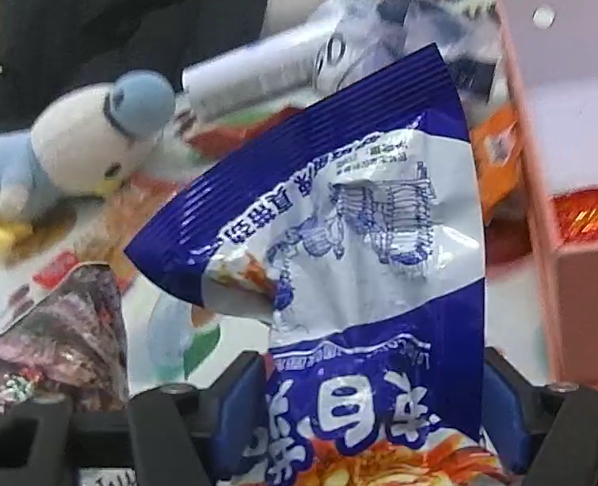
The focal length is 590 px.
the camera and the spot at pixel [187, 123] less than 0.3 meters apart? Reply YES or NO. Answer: NO
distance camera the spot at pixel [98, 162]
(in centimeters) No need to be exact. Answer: 55 centimeters
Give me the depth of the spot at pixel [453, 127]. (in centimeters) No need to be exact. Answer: 13 centimeters
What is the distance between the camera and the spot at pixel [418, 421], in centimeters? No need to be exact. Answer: 12 centimeters
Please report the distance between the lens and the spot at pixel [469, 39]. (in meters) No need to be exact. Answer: 0.44 meters
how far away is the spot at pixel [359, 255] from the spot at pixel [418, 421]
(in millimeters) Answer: 40 millimeters
